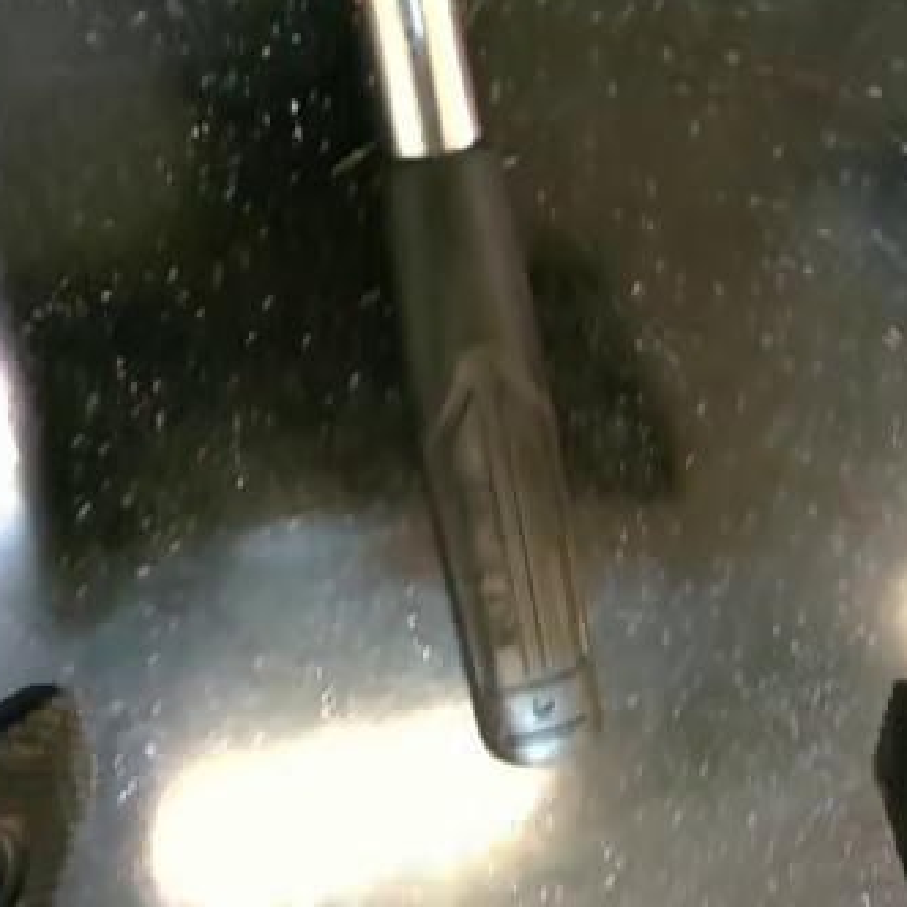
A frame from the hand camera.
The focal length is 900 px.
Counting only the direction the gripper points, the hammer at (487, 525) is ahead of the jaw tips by 0.9 centimetres.
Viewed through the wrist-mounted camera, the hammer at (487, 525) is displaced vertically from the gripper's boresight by 1.7 centimetres up.
